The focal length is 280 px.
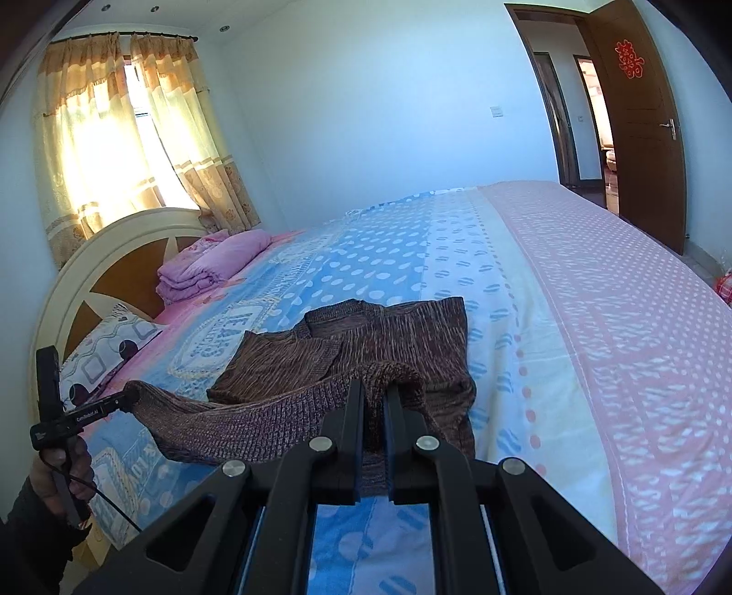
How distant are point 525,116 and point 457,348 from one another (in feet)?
7.376

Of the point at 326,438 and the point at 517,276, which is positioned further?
the point at 517,276

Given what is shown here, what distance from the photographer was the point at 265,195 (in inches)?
85.08

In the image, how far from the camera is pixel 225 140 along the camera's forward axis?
1627 millimetres

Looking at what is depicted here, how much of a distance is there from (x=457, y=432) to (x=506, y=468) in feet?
0.695

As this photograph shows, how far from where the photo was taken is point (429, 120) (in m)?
1.742

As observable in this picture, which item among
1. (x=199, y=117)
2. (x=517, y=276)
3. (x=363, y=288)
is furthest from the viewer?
(x=199, y=117)

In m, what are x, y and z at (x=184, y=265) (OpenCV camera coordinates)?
(-0.903, -0.244, 1.148)

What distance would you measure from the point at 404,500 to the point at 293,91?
8.698 ft

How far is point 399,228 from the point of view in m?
0.924

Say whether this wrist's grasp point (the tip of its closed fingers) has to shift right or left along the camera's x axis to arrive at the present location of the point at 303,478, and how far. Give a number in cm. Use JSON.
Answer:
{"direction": "left", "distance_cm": 1.8}

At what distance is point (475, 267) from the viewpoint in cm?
53.1

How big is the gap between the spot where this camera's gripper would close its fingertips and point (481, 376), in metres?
0.226

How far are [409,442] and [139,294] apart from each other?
1.511 meters

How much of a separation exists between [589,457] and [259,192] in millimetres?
2489

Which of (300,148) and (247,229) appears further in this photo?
(300,148)

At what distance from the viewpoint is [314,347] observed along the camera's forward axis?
17.82 inches

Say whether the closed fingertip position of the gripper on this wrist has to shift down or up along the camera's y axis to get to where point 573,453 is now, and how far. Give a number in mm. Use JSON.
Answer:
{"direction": "down", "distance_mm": 91}

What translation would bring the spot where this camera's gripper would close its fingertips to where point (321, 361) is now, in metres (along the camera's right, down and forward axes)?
(-0.073, 0.034, 0.289)

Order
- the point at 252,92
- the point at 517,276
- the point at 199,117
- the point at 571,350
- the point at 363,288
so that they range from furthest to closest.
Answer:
the point at 252,92, the point at 199,117, the point at 363,288, the point at 517,276, the point at 571,350

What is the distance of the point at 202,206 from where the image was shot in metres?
1.422

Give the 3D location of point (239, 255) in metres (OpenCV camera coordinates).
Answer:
(-0.620, -0.286, 1.221)

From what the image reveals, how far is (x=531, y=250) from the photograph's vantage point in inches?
20.65

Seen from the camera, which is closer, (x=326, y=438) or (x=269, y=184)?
(x=326, y=438)

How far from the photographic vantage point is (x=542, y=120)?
1.481m

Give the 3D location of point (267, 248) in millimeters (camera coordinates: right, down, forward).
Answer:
(-551, -365, 1428)

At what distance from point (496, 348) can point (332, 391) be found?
266 millimetres
